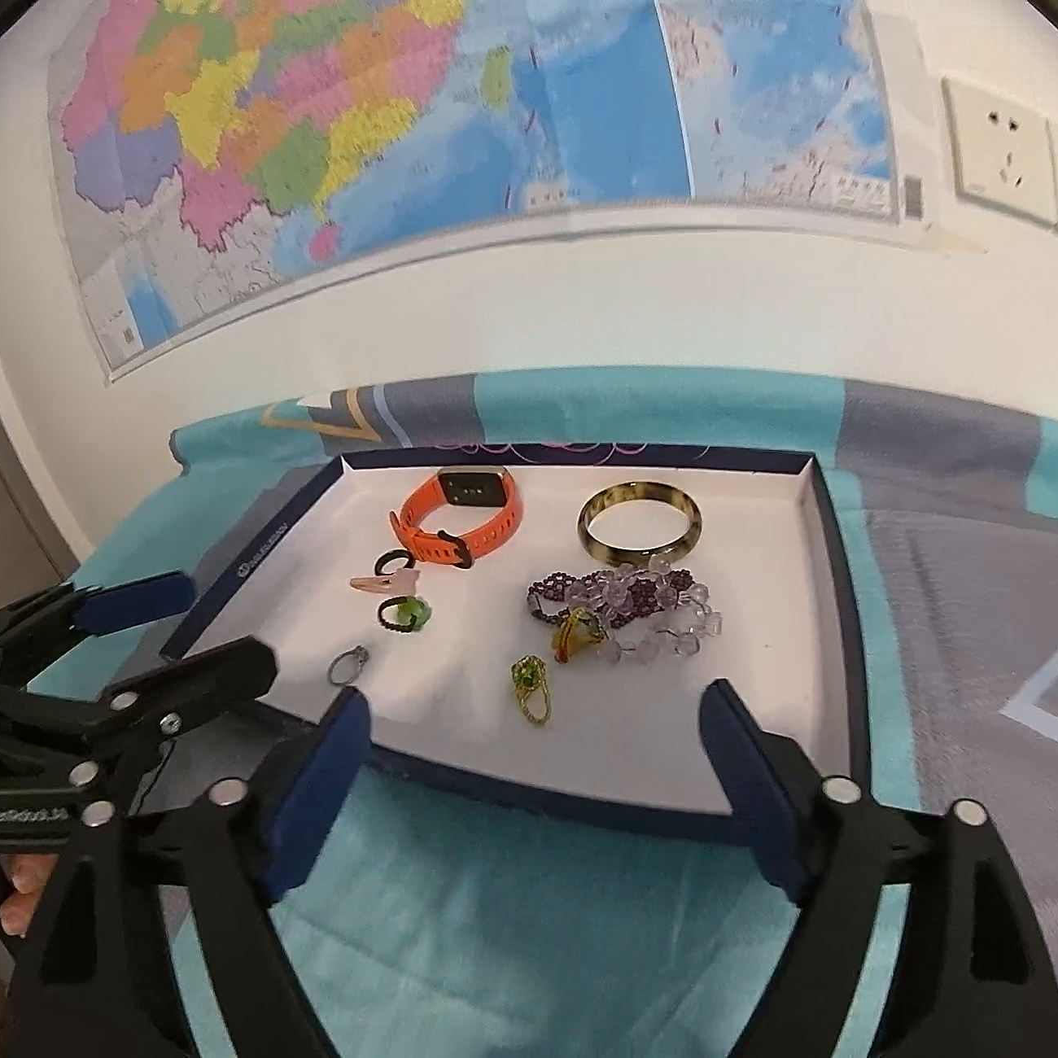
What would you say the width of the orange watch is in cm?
6.6 cm.
